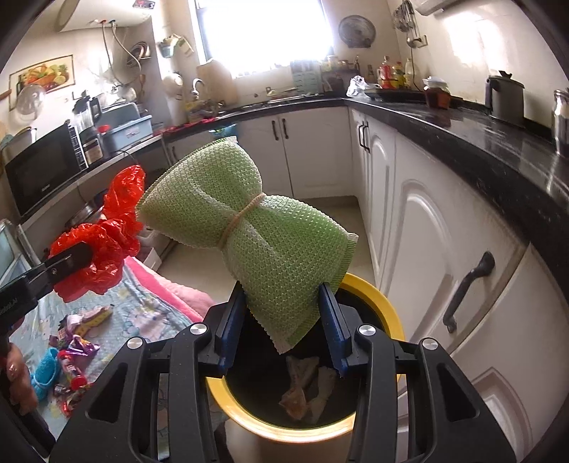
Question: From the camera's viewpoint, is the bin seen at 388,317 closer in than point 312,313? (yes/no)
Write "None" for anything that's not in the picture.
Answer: No

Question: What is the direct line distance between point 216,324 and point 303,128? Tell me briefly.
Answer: About 50.8 in apart.

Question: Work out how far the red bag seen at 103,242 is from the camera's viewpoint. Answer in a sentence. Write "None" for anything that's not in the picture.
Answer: Its depth is about 5.1 in.

